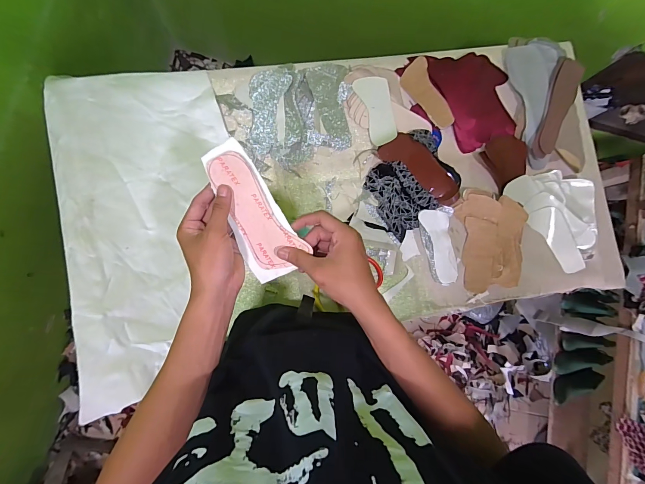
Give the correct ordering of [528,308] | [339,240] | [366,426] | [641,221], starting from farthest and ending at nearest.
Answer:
1. [528,308]
2. [641,221]
3. [339,240]
4. [366,426]

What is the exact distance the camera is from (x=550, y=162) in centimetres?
77.0

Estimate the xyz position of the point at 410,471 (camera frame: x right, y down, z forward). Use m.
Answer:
(0.063, 0.164, 0.230)

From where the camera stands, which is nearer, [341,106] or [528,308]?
[341,106]

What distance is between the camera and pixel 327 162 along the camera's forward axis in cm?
70.9

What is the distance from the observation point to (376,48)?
1221 millimetres

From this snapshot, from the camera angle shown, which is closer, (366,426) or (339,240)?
(366,426)

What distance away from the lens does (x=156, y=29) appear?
1.314 m

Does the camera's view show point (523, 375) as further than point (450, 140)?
Yes

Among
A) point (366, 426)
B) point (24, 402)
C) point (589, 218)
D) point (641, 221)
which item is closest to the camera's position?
point (366, 426)

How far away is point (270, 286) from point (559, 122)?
2.495ft

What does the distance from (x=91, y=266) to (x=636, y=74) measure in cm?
168.8

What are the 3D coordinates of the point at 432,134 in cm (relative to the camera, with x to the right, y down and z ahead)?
(25.5, -24.8, 74.4)

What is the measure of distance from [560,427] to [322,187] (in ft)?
4.554

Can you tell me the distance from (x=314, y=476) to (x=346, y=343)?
192 mm

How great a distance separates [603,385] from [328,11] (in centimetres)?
169.9

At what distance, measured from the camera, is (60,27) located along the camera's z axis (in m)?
0.813

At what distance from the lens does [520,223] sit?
0.701 m

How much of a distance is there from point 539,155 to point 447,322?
94.8 centimetres

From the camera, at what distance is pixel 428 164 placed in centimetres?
70.0

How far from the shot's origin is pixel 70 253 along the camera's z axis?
0.615 meters

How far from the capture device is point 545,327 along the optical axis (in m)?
1.469

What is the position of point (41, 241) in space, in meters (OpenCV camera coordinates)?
(-0.810, -0.002, 0.929)
